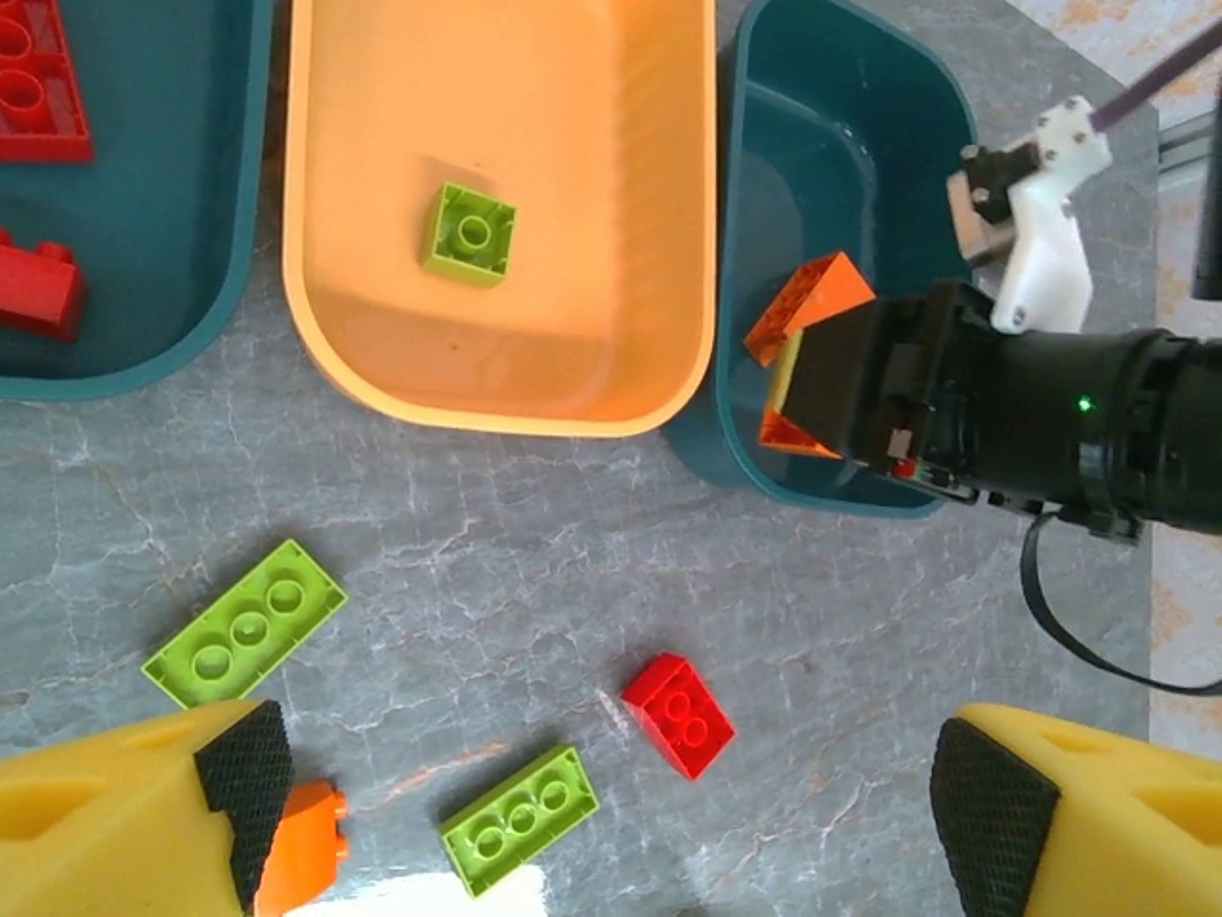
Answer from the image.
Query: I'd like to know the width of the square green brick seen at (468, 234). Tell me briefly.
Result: Maybe 0.034m.
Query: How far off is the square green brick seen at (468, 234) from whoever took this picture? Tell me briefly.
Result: 0.309m from the camera.
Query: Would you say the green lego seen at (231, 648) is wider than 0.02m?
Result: Yes
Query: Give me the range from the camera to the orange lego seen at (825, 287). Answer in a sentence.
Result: That's 0.381m.
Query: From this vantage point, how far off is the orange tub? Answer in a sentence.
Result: The camera is 0.350m from the orange tub.
